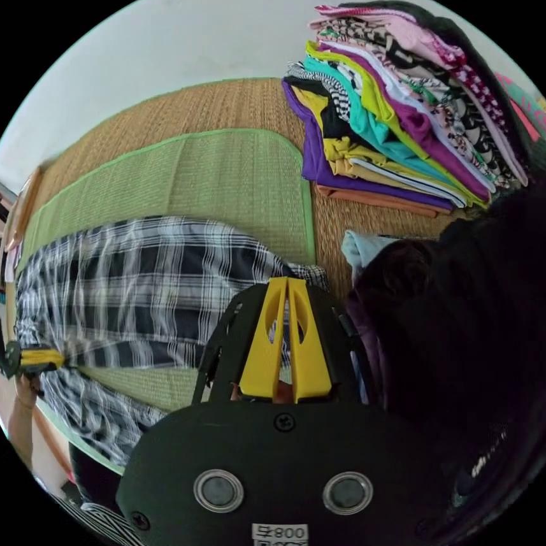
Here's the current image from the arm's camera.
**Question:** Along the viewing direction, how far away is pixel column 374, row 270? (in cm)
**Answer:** ~13.0 centimeters.

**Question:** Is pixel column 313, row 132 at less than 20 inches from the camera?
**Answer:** Yes.

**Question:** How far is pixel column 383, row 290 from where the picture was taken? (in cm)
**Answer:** ~12.0 centimeters.

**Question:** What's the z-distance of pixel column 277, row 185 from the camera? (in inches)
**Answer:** ~10.6 inches.

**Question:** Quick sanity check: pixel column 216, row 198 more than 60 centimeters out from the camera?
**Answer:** No.

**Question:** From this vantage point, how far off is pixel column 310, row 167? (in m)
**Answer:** ~0.229 meters.

